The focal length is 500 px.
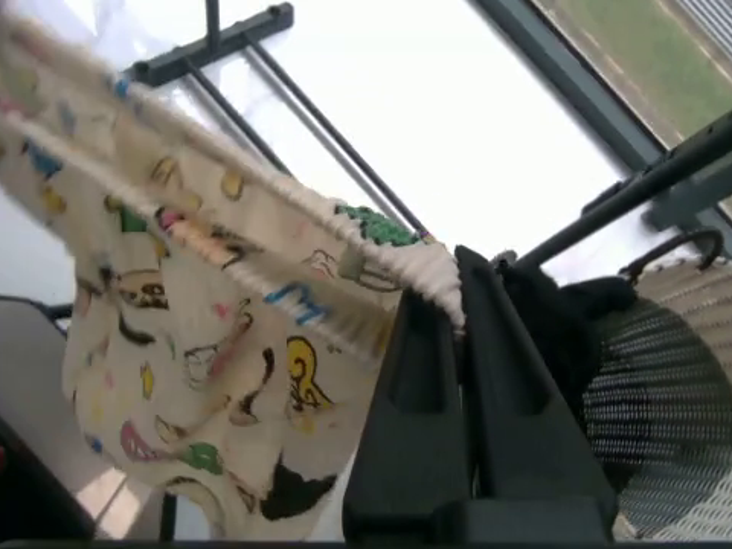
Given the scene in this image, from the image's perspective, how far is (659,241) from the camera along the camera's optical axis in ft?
3.947

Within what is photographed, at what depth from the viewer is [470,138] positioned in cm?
115.1

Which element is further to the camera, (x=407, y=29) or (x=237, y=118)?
(x=407, y=29)

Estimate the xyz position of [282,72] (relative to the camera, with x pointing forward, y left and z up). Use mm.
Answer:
(1042, 171, 422)

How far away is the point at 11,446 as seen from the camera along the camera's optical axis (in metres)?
0.533

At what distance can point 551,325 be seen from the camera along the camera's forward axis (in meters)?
0.486

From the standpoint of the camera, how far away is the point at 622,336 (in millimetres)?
827

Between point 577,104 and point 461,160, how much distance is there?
16.02 inches

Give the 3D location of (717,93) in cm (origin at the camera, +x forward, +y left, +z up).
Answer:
(108.0, -82.8, 42.7)

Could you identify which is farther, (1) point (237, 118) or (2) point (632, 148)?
(2) point (632, 148)

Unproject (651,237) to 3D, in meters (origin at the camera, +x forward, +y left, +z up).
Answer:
(1.205, -0.739, 0.096)

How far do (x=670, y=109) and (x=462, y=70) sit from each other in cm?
53.4

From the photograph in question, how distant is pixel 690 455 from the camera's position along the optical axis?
763 mm

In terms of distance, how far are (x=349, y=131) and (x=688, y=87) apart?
827mm

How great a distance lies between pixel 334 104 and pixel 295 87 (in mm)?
94

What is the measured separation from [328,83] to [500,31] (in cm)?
53.5

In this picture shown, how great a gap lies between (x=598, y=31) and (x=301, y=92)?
776mm

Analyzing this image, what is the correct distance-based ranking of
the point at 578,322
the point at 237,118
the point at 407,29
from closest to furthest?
the point at 578,322 < the point at 237,118 < the point at 407,29

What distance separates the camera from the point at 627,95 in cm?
123.2

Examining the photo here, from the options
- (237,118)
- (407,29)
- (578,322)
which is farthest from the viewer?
(407,29)

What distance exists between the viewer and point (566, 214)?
1.157m

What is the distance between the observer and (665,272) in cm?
60.7

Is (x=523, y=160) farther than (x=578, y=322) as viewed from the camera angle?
Yes
